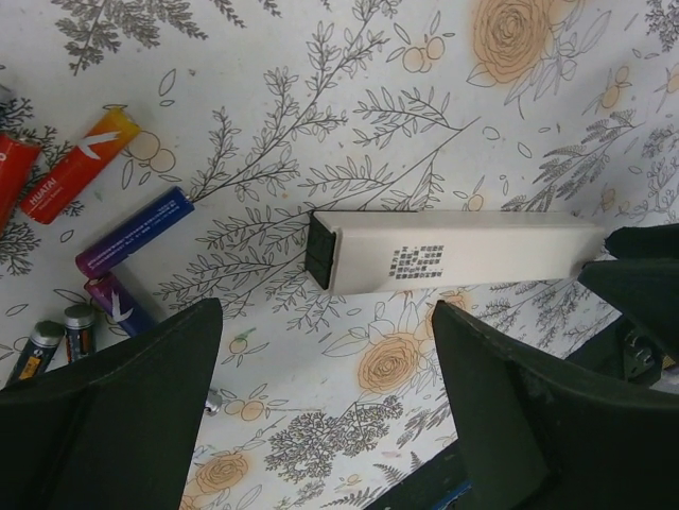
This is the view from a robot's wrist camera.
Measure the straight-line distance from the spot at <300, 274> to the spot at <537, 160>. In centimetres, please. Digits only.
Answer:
13.2
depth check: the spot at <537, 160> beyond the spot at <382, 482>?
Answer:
no
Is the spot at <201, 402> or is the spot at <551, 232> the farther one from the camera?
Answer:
spot at <551, 232>
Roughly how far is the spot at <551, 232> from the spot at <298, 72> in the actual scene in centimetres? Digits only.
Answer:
13.7
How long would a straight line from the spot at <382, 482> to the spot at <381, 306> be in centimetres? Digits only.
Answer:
14.7
